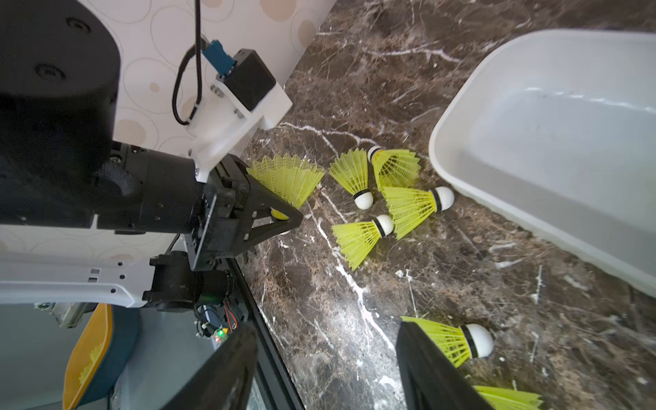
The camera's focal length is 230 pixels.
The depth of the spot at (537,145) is 250 mm.
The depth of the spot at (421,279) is 279 mm.
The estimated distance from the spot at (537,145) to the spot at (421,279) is 188 mm.
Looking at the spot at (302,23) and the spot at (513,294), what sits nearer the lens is the spot at (513,294).
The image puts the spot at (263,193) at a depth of 191 mm.
